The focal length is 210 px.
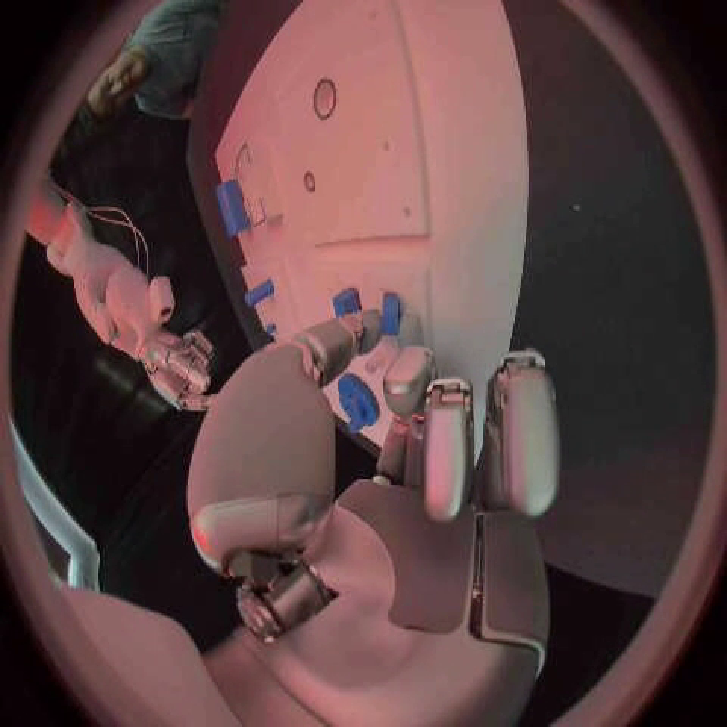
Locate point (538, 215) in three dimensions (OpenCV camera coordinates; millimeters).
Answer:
(78, -53, 65)

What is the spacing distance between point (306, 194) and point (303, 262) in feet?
0.195

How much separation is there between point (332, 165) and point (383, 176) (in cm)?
4.1

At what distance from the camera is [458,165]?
0.252 feet

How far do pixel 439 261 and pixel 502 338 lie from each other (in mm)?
52

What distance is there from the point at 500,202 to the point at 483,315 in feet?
0.169

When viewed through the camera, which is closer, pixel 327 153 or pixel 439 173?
pixel 439 173

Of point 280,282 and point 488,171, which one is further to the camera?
point 280,282

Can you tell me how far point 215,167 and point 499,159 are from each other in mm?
389

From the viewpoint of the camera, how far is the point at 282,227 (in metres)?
0.185

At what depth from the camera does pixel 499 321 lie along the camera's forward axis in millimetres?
103

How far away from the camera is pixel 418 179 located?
88mm

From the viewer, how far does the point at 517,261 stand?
8.2 cm

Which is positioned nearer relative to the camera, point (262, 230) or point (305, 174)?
point (305, 174)

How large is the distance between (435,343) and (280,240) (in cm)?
18.0

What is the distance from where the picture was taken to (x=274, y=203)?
165 millimetres

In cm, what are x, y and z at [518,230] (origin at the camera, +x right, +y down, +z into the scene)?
(7.1, -5.0, 7.5)

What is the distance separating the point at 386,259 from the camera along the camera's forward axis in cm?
12.9

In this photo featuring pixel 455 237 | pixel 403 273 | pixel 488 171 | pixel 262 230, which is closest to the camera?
pixel 488 171

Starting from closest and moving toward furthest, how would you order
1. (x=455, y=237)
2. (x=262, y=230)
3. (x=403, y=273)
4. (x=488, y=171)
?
(x=488, y=171), (x=455, y=237), (x=403, y=273), (x=262, y=230)

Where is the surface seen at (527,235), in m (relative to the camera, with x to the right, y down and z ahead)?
(0.076, -0.048, 0.073)

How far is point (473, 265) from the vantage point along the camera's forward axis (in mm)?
98

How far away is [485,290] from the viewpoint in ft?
0.327
